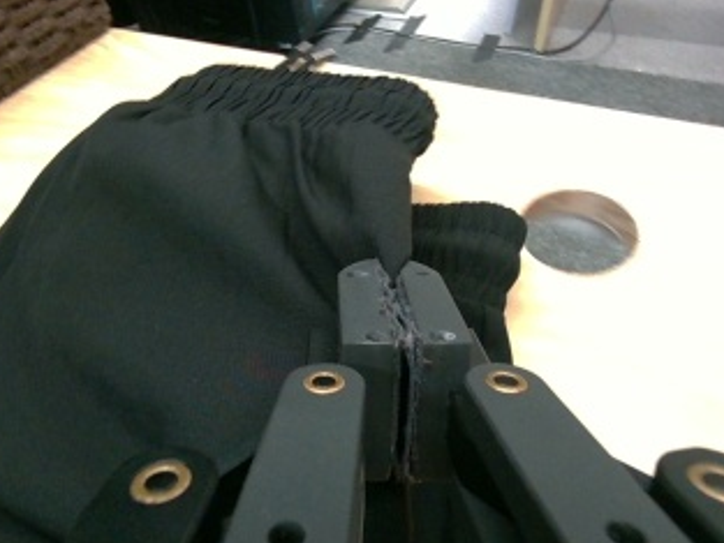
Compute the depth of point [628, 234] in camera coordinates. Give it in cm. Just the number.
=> 22.3
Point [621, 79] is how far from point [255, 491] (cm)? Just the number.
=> 143.5
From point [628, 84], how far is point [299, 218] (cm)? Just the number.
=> 130.1
